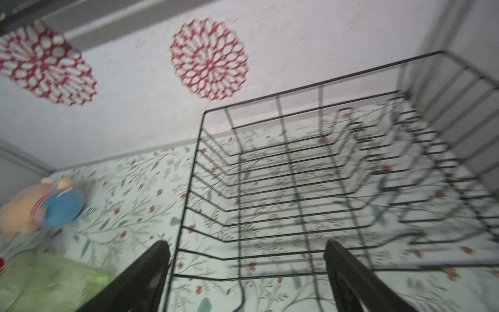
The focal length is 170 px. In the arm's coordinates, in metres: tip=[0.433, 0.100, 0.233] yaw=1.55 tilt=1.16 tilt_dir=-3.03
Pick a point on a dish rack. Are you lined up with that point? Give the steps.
Dish rack: pixel (349, 170)
Going straight down, the gripper lands at: (288, 282)
Offset right in the picture: about 0.141 m
Offset up in the picture: about 0.164 m
Picture right, in the arm's axes = (cos(yaw), sin(yaw)) = (cos(1.55), sin(1.55)) = (0.021, 1.000)
Picture up, in the arm's axes = (-sin(yaw), cos(yaw)) = (-1.000, 0.021)
Move = offset right * picture right + offset up * picture up = 0.141 * (0.021, 1.000) + 0.164 * (-1.000, 0.021) = (-0.161, 0.144) m
Target = tip + move = (0.433, 0.100) + (-0.161, 0.144) = (0.272, 0.244) m
Distance to move = sqrt((-0.161)^2 + 0.144^2) = 0.216 m
Lined up (within 0.02 m)? 0.216 >= 0.02, so no
